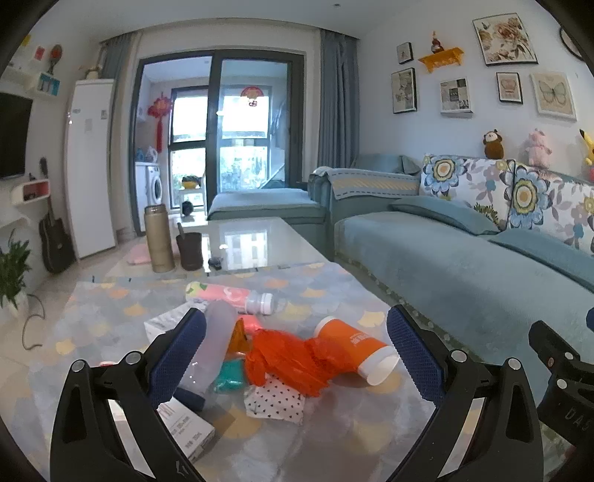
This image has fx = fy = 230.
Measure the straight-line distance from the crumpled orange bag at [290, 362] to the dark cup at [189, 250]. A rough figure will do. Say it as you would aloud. forty-four centimetres
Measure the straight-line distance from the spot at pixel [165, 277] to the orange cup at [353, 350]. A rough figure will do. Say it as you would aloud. forty-nine centimetres
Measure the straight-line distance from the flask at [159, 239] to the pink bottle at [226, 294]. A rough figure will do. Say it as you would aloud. twenty-eight centimetres
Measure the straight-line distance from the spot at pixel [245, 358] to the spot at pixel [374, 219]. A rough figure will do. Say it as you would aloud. ninety-seven centimetres
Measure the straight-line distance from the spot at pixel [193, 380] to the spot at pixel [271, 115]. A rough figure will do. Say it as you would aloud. three hundred seventy-nine centimetres
